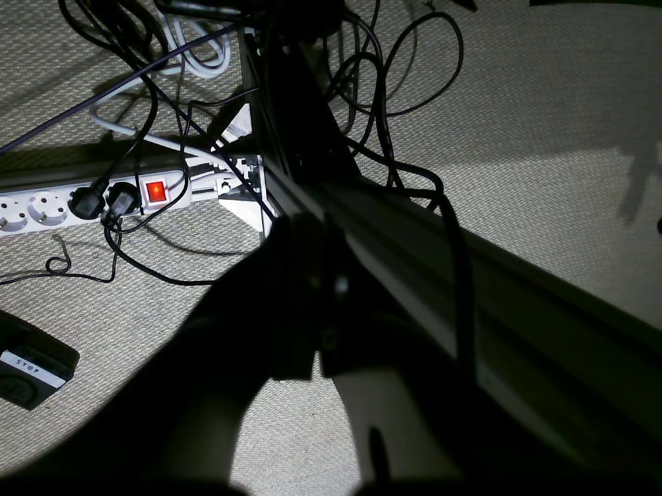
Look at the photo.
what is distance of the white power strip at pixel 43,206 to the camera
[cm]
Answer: 38.8 centimeters.
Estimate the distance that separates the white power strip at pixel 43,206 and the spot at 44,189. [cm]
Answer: 2.0 centimeters.
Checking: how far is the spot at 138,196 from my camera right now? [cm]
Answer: 41.1 centimeters.
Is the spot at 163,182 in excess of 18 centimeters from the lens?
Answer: Yes.
